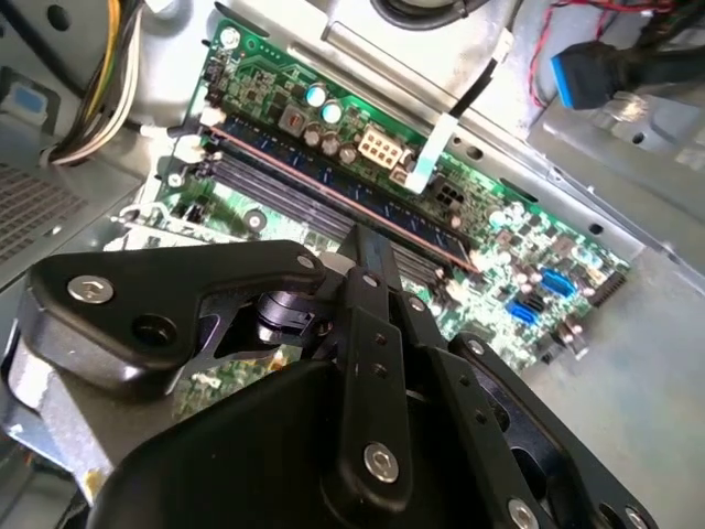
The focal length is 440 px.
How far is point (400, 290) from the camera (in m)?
0.13
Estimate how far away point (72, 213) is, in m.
0.18
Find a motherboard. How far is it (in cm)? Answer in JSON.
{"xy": [302, 160], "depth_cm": 19.4}
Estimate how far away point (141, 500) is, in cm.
5.0
